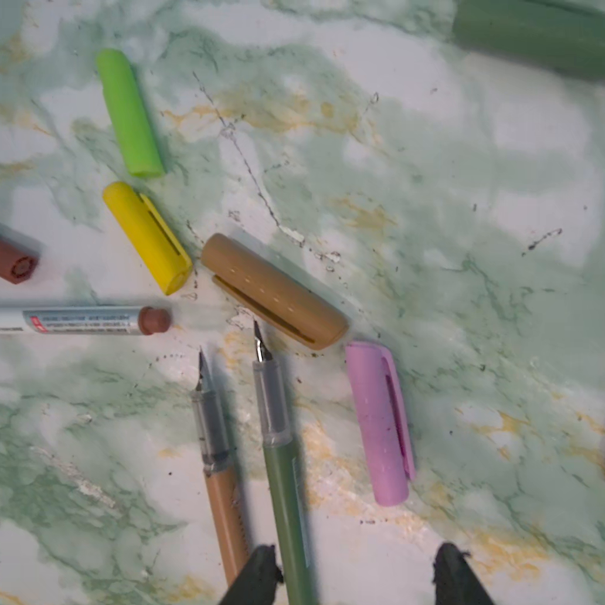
### Once the image is turned upside down by a half-turn rotation, is the dark green cap seen at (x=550, y=40) on the left or right of the pink cap seen at (x=380, y=424)?
(A) right (B) left
(B) left

### In standard pixel coordinates, does the pink cap seen at (x=380, y=424) have a larger x-coordinate than the dark green cap seen at (x=550, y=40)?
(A) yes (B) no
(B) no

